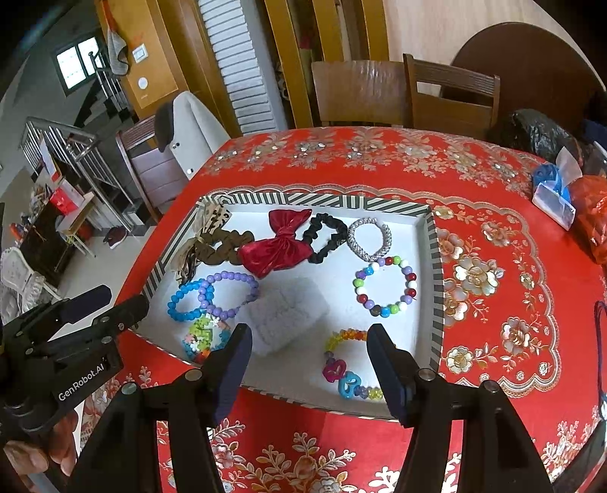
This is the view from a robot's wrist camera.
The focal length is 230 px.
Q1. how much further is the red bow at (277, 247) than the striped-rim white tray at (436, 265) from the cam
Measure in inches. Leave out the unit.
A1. 2.2

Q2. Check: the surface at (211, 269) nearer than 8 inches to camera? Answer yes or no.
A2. No.

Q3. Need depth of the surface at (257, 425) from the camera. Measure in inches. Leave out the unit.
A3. 7.0

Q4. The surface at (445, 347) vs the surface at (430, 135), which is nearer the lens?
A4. surface at (445, 347)

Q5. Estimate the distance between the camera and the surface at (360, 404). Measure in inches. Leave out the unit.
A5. 6.8

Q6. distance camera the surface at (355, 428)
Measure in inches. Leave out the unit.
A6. 6.5

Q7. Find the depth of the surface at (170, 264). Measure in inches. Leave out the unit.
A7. 11.2

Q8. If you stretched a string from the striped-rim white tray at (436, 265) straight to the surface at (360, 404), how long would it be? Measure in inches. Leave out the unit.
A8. 5.8

